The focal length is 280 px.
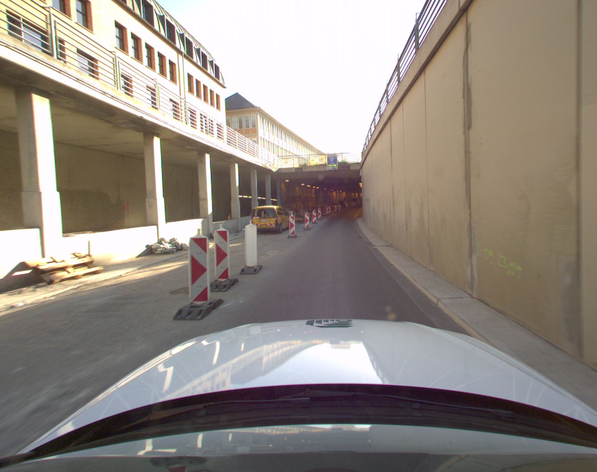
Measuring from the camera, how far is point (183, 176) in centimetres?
2170

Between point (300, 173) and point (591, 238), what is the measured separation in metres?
27.9

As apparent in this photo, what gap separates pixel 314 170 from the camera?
28.3 m

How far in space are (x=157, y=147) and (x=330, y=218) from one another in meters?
23.0

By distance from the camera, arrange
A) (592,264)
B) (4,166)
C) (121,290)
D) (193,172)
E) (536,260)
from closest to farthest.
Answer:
(592,264), (536,260), (121,290), (4,166), (193,172)

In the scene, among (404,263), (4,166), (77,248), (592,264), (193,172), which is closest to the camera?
(592,264)

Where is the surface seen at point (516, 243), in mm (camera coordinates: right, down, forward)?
(2648, 87, 3192)

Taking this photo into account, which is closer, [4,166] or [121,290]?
[121,290]

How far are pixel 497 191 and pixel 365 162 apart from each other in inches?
713

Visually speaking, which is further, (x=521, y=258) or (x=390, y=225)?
(x=390, y=225)

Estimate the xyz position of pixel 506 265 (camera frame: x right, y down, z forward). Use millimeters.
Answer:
(2708, 386, 3462)

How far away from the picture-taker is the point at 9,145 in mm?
10825

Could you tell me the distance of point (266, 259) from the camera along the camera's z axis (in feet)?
30.3

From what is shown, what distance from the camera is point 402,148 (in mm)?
8133

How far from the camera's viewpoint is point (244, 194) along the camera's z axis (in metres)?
33.5

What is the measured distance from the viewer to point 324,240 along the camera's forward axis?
45.0 feet

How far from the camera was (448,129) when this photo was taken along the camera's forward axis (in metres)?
4.87

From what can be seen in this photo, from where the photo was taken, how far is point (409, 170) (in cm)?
754

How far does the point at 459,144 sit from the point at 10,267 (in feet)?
29.7

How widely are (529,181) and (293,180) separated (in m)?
31.1

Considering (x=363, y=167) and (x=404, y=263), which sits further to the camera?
(x=363, y=167)

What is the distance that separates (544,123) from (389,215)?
8.47 metres

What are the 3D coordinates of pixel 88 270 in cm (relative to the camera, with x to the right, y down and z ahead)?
(-498, 78, 740)
